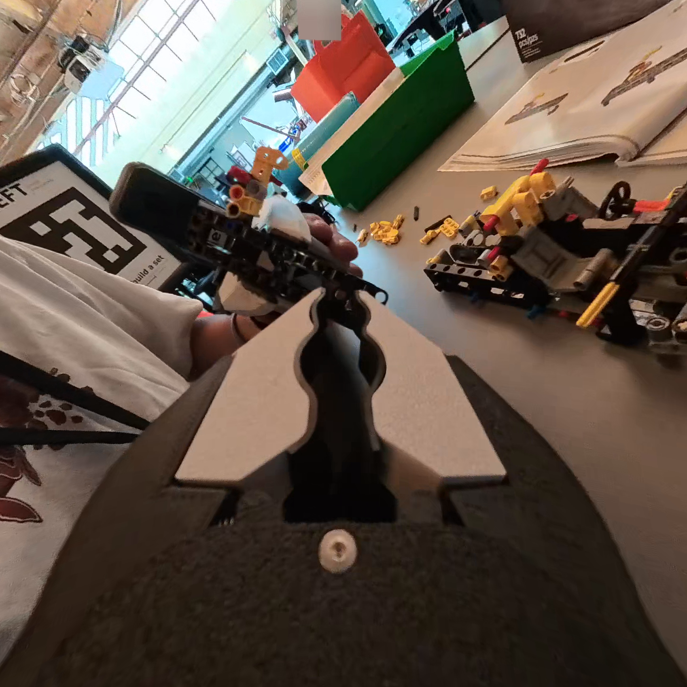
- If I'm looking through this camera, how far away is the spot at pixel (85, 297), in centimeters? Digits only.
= 34.6
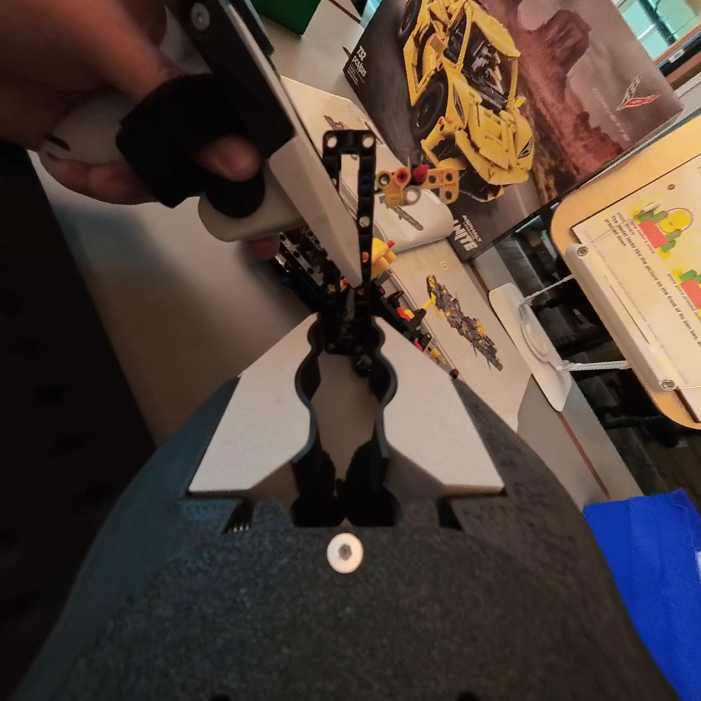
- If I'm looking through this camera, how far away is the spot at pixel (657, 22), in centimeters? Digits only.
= 344.8
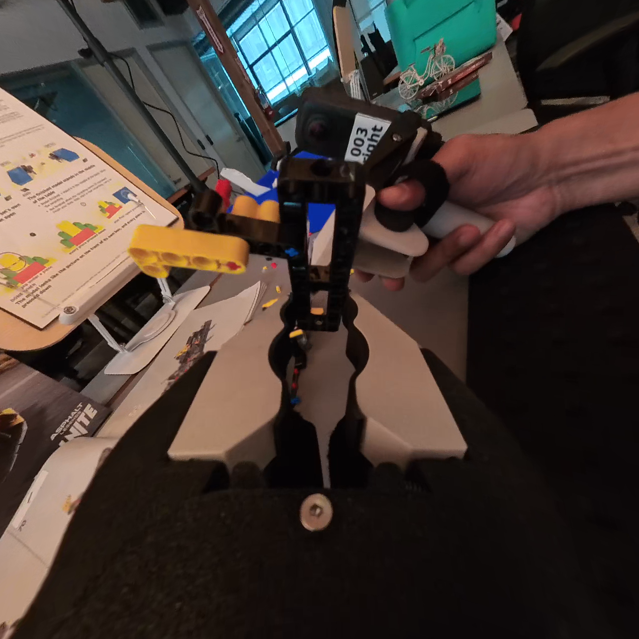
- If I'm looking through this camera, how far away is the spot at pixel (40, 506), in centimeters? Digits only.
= 29.6
